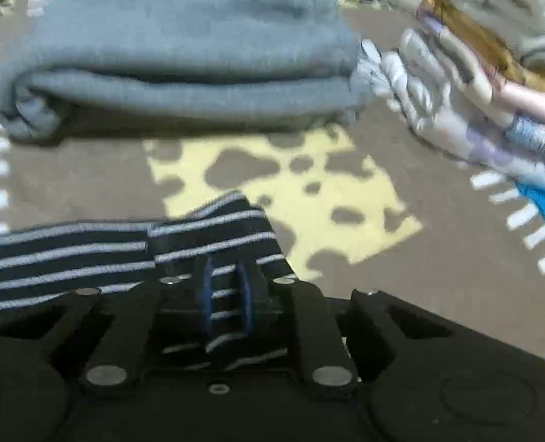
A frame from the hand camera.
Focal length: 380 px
(1) In this picture, how far from the camera is pixel [372, 273] (inches)? Tell me briefly.
Solution: Approximately 7.4 in.
(2) In this picture, how far from the camera is pixel [171, 210] (inches)? Tell me briefly.
Solution: Approximately 7.2 in.
(3) In this picture, how far from the camera is pixel [123, 54] (inches)? Tell me briefly.
Solution: Approximately 6.6 in.
